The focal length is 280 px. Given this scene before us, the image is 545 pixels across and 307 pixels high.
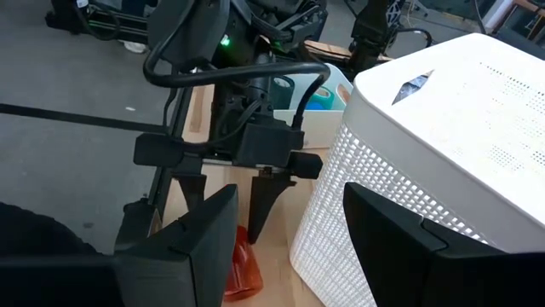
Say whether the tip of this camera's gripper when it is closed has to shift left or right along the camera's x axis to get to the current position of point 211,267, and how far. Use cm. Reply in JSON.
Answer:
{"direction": "left", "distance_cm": 2.6}

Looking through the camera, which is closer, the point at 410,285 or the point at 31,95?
the point at 410,285

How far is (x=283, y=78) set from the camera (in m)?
0.458

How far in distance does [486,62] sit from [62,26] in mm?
676

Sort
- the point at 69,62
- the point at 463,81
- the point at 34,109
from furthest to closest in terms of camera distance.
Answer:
the point at 69,62 → the point at 34,109 → the point at 463,81

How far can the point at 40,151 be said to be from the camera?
121.2cm

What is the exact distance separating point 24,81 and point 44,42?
0.442 metres

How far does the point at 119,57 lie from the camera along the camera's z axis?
5.996ft

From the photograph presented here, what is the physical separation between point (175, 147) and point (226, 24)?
105 mm

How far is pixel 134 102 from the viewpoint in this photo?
5.115ft

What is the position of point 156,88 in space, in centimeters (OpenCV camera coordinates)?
(-69.3, -39.5, 168.9)

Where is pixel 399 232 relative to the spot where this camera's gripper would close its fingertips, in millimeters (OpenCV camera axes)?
(24, 2, -36)

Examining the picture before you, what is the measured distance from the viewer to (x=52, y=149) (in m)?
1.232

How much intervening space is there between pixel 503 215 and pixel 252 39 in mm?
201

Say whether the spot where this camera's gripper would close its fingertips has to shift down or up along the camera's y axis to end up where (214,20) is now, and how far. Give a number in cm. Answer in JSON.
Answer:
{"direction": "up", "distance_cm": 10.7}

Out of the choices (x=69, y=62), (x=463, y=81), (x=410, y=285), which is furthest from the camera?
(x=69, y=62)

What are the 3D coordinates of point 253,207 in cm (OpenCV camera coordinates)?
(-1.8, 5.8, 29.6)

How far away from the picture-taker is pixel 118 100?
1.543 m

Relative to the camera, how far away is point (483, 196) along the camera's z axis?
134 mm

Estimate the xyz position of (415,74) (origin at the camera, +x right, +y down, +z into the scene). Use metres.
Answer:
(0.119, -0.064, 0.226)

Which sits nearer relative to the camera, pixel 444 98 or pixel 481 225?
pixel 481 225

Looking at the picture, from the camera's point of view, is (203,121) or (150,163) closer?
(150,163)

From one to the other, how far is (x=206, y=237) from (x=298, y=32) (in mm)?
228

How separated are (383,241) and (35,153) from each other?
153.9 cm

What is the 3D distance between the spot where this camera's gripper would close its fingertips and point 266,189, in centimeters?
17.8

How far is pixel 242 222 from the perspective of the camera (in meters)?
0.325

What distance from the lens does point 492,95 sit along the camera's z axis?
335 mm
